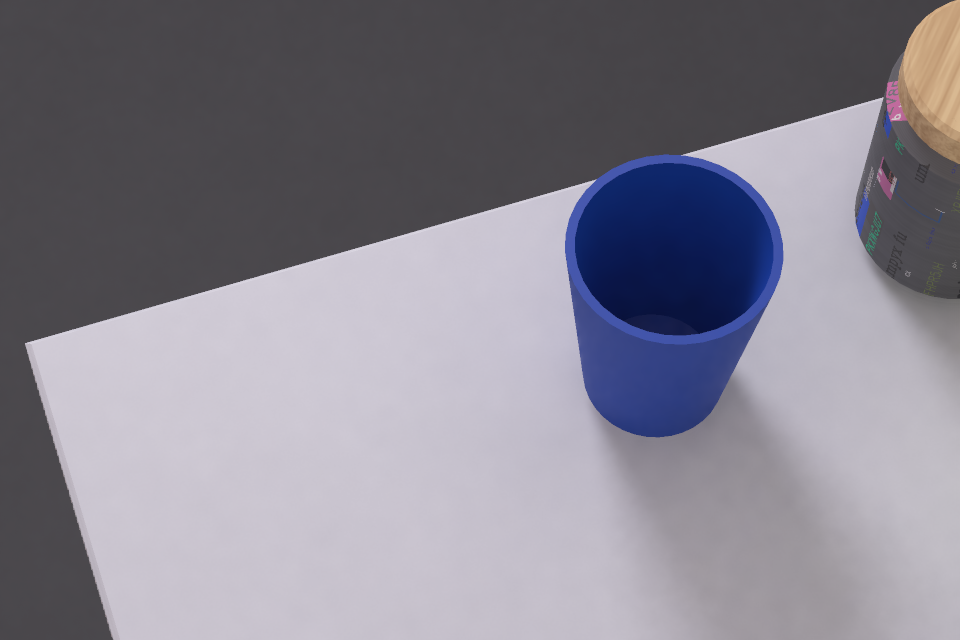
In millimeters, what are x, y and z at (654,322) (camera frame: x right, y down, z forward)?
(58, 1, 892)

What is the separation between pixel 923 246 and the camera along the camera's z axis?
0.87m

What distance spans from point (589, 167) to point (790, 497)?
90.2cm

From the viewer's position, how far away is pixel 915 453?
876mm

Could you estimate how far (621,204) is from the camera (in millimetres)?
839

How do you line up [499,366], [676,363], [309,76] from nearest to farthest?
[676,363], [499,366], [309,76]

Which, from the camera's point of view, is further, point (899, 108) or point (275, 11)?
point (275, 11)

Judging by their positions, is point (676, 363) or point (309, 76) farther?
point (309, 76)

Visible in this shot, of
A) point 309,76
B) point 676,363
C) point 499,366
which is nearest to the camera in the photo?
point 676,363

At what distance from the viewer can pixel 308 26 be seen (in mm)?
1803

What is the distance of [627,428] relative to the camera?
875mm

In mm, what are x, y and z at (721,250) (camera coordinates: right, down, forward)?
(76, -22, 852)

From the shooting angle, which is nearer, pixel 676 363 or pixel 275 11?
pixel 676 363

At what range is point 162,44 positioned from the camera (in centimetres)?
179.4

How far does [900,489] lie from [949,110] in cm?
12.7

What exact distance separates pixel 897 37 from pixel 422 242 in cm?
96.1

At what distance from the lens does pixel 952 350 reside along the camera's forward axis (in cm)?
89.4

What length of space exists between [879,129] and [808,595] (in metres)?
0.15

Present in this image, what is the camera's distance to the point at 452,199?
5.715 feet

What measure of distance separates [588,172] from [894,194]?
0.89 meters

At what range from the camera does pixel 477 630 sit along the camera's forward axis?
33.22 inches

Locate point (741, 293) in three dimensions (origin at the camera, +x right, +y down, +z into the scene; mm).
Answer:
(82, -8, 851)

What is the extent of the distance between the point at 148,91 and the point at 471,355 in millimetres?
927
